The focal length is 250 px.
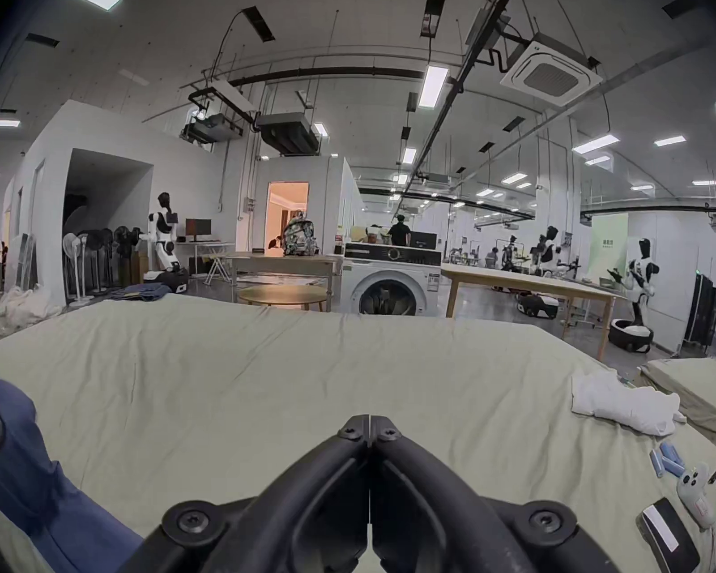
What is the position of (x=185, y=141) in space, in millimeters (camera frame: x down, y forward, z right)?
(-3311, 4298, -3869)

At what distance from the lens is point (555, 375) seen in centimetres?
49.7

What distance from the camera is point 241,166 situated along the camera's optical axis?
5481mm

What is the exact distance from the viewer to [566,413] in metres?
0.343

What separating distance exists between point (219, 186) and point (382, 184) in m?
4.943

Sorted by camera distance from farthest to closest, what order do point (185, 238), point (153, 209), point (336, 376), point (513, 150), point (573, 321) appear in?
point (513, 150)
point (185, 238)
point (153, 209)
point (573, 321)
point (336, 376)

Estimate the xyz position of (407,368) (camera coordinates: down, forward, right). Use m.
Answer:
(0.186, 0.552, 0.113)

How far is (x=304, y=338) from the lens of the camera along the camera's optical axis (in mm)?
687

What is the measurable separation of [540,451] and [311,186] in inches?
265.84

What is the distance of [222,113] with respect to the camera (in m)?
4.413

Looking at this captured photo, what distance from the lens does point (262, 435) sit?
1.029 ft

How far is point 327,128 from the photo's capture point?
24.121 feet

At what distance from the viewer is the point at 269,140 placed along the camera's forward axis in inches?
199.89

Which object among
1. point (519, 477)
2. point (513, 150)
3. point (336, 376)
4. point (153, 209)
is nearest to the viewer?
point (519, 477)

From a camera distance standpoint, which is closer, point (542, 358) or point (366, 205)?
point (542, 358)

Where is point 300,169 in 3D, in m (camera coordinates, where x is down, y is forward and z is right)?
(-3.060, 6.160, -1.512)

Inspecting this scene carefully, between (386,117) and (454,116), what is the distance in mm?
2104

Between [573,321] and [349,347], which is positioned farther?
[573,321]

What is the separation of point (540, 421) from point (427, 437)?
227 millimetres

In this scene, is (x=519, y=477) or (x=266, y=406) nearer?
(x=519, y=477)

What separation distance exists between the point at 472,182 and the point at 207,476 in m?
8.852

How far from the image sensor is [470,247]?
7.127 meters

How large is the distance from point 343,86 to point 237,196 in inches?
154.25
